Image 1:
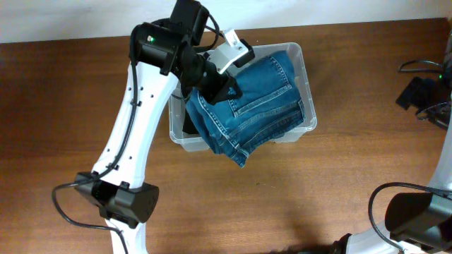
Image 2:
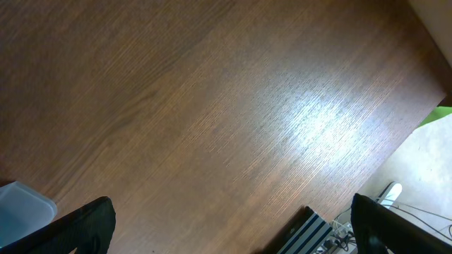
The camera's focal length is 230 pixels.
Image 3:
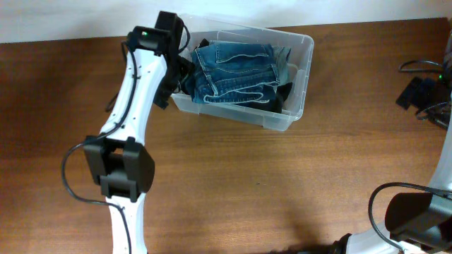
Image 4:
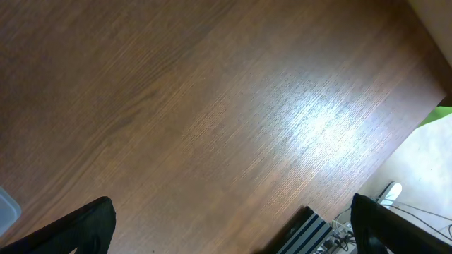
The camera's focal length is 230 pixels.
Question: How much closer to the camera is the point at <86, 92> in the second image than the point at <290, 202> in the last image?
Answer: 9.1 centimetres

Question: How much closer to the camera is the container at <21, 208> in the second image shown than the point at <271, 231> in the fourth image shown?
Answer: 8.9 centimetres

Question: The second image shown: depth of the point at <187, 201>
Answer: ~36.7 centimetres

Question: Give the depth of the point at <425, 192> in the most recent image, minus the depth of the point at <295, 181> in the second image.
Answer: 98.6 centimetres

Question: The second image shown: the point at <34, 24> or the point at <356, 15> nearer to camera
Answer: the point at <34, 24>

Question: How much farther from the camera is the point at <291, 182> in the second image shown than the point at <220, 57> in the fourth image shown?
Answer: 6.0 centimetres

